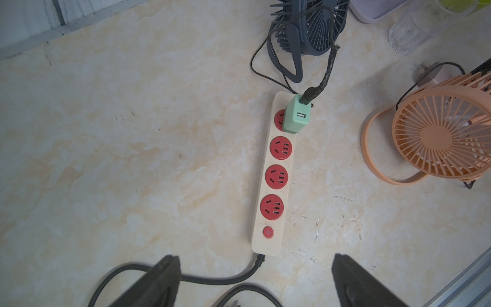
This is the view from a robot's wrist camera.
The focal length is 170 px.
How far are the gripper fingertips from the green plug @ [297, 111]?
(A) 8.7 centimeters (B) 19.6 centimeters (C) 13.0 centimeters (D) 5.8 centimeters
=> B
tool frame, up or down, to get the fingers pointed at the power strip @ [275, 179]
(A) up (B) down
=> B
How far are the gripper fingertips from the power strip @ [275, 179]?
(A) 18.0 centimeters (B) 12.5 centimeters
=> A
